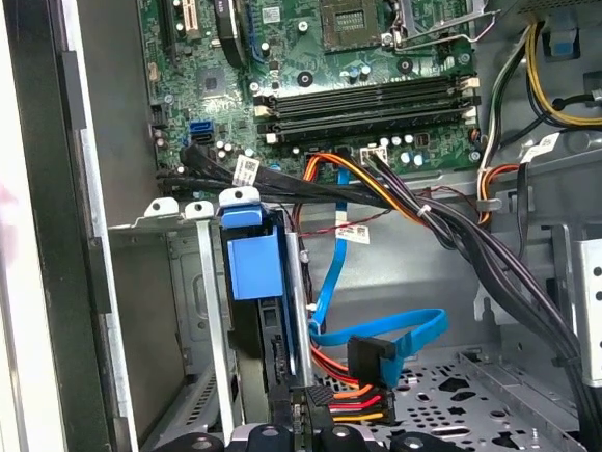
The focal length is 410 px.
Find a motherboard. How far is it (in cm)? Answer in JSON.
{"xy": [275, 78], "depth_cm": 31.6}
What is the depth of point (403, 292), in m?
0.335
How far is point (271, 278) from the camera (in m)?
0.179
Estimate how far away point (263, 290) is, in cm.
18.0
